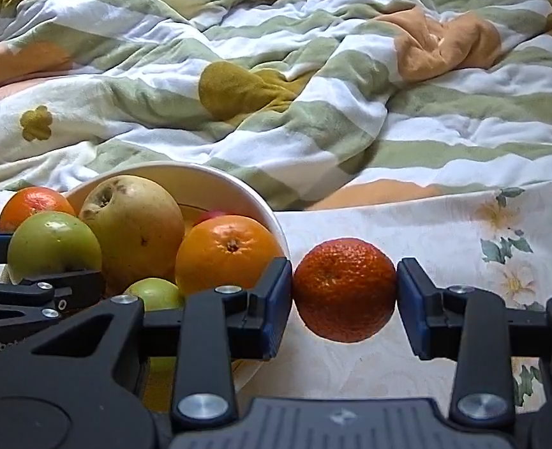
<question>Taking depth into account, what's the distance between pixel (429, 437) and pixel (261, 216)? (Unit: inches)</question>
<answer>9.7 inches</answer>
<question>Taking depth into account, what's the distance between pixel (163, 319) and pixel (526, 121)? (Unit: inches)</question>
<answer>26.7 inches</answer>
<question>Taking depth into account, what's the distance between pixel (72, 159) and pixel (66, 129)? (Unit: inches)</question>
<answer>2.5 inches</answer>
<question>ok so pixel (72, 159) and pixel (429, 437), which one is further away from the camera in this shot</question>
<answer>pixel (72, 159)</answer>
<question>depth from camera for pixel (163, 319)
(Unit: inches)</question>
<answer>3.8 inches</answer>
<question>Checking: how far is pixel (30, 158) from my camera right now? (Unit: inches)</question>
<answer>27.7 inches</answer>
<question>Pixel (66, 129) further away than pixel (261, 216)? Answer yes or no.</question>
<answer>yes</answer>
